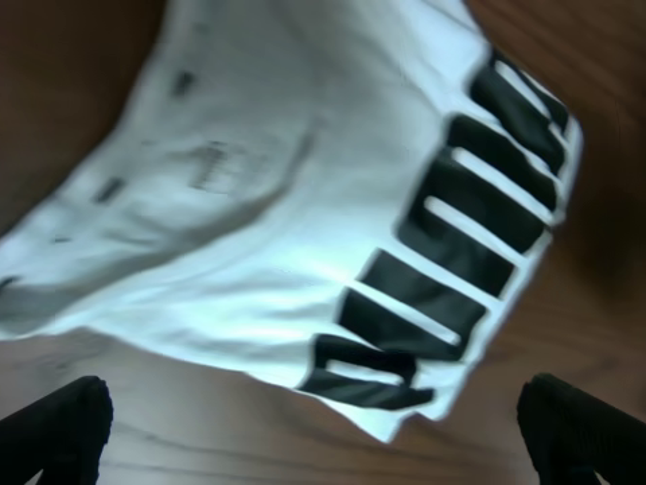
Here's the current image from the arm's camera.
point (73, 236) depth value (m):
0.192
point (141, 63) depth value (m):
0.204
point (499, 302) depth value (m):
0.253
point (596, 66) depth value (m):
0.311
